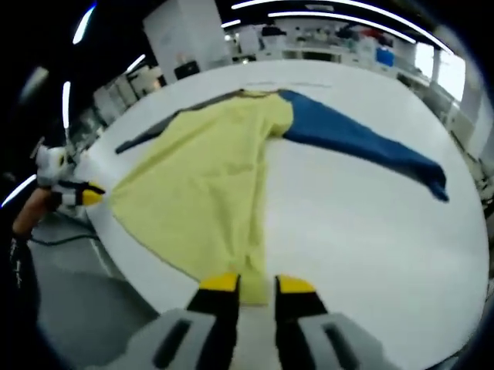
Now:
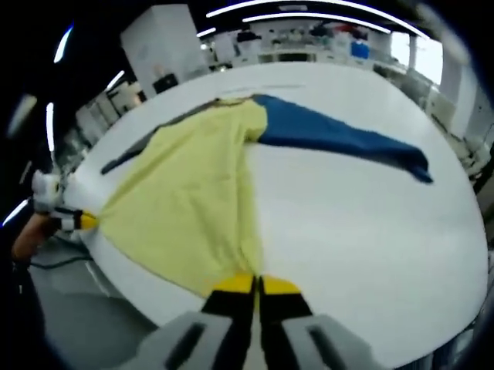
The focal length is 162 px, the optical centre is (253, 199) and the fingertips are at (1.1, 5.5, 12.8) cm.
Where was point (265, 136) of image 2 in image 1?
[290, 132]
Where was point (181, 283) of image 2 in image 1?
[188, 271]
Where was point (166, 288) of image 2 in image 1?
[172, 276]
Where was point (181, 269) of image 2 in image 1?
[189, 257]
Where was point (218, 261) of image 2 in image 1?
[229, 252]
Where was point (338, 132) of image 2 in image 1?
[363, 138]
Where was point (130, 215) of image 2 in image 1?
[143, 197]
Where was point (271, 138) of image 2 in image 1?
[296, 134]
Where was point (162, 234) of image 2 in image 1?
[175, 220]
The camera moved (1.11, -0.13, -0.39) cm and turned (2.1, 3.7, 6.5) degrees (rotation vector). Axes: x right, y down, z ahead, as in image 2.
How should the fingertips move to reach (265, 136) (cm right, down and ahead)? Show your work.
In image 1: (290, 132)
Lens distortion: small
Corrected for the turn = (290, 132) rotated by (-2.1, -3.7, -6.5) degrees = (271, 136)
Parallax in x = 271 - 265 = 6 px, too small to triangulate
Depth ≈ 23.4 cm
Right of the camera ≈ 1.7 cm
Down from the camera ≈ -9.6 cm
From the fingertips = (right, down, depth) - fingertips = (1.7, -9.6, 23.4) - (1.1, 5.5, 12.8) = (0.6, -15.1, 10.6) cm
Between the fingers? no
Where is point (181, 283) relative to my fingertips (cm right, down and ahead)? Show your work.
In image 1: (188, 271)
Lens distortion: too large to triangulate
Depth ≈ 13.3 cm
Right of the camera ≈ -7.2 cm
Down from the camera ≈ 8.2 cm
From the fingertips = (right, down, depth) - fingertips = (-7.2, 8.2, 13.3) - (1.1, 5.5, 12.8) = (-8.3, 2.7, 0.5) cm
Between the fingers? no
